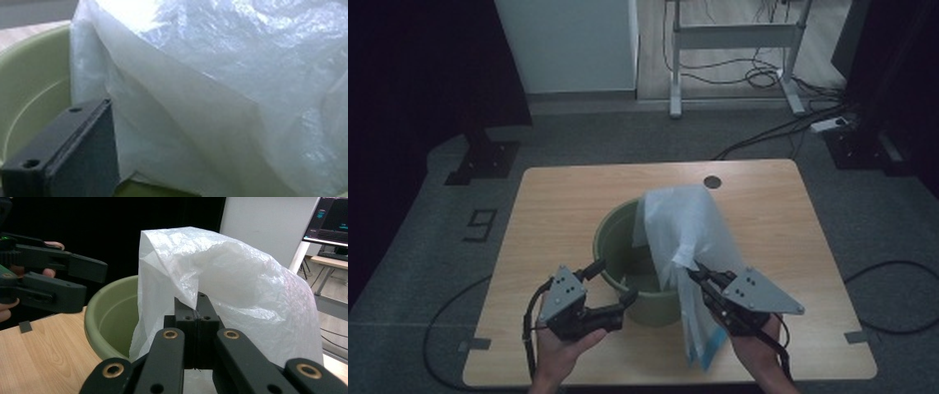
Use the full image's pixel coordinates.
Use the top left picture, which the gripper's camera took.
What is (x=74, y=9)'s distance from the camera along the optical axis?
6.639ft

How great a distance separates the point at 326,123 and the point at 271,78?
3.3cm

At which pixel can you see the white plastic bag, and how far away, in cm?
[264,74], 17.1 cm

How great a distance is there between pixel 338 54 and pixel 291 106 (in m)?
0.03

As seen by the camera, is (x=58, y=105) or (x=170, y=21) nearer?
(x=170, y=21)

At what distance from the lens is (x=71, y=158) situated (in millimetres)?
81

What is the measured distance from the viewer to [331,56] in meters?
0.16

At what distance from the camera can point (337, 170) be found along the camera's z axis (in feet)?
0.50

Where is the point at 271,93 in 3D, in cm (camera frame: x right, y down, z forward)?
(4.6, -0.2, 16.7)

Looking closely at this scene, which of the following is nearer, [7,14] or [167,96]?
[167,96]

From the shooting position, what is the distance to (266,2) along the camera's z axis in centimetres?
19.2

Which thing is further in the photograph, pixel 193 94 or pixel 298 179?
pixel 193 94

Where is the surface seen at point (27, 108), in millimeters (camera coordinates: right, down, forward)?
(-80, 6, 217)

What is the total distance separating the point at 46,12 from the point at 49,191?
2019mm

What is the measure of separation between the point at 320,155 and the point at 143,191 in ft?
0.38

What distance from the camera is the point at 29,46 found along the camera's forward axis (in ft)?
0.73

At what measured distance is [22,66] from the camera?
0.21m

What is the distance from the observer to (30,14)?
6.276 feet
